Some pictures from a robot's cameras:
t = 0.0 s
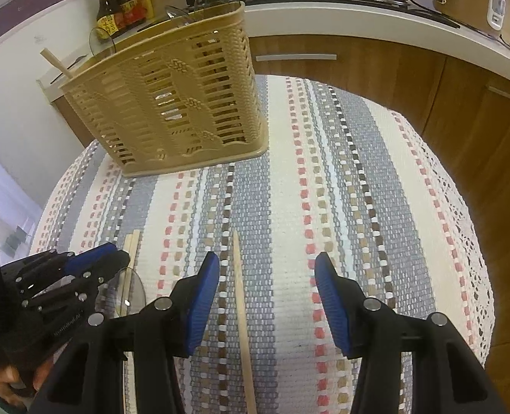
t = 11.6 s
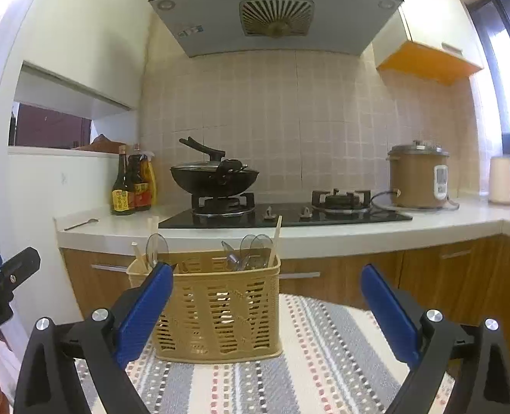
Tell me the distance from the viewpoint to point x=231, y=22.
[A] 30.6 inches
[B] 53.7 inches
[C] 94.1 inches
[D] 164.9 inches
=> [A]
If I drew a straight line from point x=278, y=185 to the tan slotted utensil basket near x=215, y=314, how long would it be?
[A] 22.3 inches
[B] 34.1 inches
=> [B]
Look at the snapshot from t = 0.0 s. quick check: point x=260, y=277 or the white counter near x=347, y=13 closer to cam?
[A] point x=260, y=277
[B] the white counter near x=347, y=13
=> [A]
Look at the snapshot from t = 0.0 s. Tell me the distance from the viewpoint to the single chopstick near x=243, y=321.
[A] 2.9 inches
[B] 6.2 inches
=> [B]
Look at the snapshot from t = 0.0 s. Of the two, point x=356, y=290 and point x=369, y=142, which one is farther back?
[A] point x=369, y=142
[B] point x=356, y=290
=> [A]
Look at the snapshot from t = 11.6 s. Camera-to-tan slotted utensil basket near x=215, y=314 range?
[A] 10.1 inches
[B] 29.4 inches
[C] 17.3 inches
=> [A]
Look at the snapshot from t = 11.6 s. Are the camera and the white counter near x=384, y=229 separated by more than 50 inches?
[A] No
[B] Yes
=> [A]
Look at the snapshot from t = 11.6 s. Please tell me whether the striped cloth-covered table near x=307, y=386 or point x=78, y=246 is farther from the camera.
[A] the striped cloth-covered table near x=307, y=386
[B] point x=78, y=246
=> [B]
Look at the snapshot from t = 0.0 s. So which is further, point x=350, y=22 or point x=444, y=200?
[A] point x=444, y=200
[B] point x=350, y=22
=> [B]
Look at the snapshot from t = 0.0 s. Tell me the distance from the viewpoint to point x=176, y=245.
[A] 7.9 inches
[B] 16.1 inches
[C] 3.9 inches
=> [A]
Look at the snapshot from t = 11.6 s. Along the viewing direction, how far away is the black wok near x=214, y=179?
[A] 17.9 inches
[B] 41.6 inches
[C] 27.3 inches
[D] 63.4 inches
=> [C]
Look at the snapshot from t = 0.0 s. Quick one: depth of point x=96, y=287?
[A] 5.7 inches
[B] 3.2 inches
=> [A]
